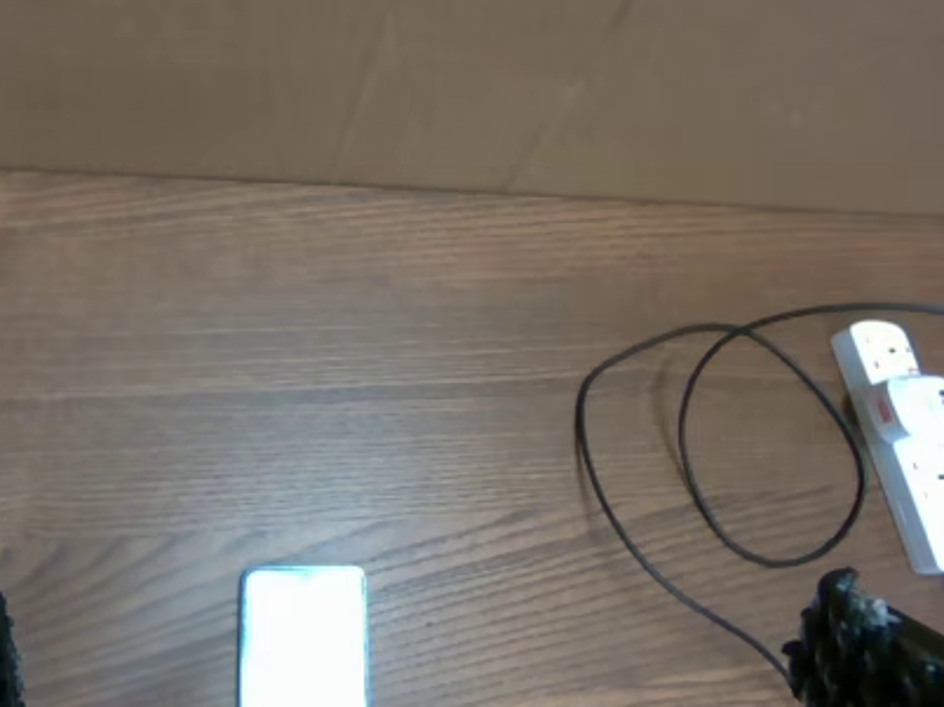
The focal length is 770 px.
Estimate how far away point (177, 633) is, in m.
0.446
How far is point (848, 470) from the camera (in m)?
0.620
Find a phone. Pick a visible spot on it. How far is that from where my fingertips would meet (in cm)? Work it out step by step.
Where the fingertips would meet: at (377, 631), depth ≈ 9.5 cm
Phone: at (301, 679), depth ≈ 44.7 cm
Ahead = object depth - fingertip depth = 44.7 - 9.5 = 35.2 cm
Right of the fingertips ≈ -4.8 cm
Down from the fingertips ≈ 15.3 cm
Distance = sqrt(ahead^2 + right^2 + down^2) = sqrt(35.2^2 + (-4.8)^2 + 15.3^2) = 38.7 cm
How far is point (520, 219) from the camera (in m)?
0.621
